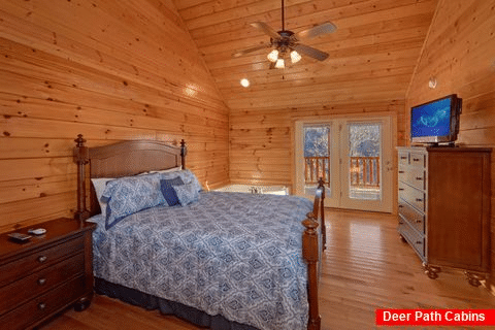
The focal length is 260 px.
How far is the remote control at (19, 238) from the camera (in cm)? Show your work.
Opposite edges: (8, 235), (30, 239)
Actual span parallel to the image plane ≈ 15.8 cm
Span in pixels = √((30 - 8)² + (239 - 235)²) = 22 px
Distance from the camera = focal length · actual span / span in pixels = 260 · 15.8 / 22 = 186.7 cm
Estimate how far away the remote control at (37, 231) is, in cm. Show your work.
Opposite edges: (27, 231), (46, 231)
Actual span parallel to the image plane ≈ 14.8 cm
Span in pixels = 46 - 27 = 19 px
Distance from the camera = focal length · actual span / span in pixels = 260 · 14.8 / 19 = 202.5 cm
